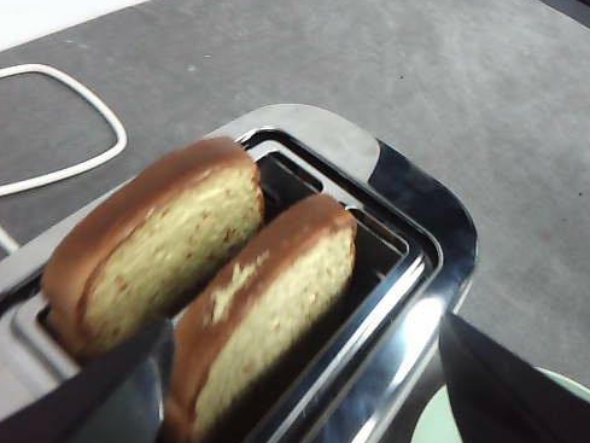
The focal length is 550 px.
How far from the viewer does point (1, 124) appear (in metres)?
0.512

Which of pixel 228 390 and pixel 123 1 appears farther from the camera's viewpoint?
pixel 123 1

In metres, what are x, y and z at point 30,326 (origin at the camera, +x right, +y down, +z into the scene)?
(-0.098, 0.039, 0.209)

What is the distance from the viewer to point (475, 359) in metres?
0.098

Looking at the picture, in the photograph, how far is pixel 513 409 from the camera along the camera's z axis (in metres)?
0.085

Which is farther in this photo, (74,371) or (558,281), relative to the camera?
(558,281)

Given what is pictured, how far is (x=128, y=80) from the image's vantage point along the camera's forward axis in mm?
585

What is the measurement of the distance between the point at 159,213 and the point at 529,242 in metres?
0.442

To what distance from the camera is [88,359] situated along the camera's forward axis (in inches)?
8.53

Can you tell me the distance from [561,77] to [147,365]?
2.590 feet

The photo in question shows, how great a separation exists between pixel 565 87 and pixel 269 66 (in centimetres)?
40.8

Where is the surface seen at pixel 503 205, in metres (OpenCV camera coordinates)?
(0.218, -0.016, 0.569)

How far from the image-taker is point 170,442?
19.0cm

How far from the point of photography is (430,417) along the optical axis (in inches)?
15.99

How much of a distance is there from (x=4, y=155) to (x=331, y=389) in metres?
0.404

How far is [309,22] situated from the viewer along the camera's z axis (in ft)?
2.375

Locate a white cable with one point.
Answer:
(38, 182)

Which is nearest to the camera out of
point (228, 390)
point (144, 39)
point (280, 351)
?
point (228, 390)
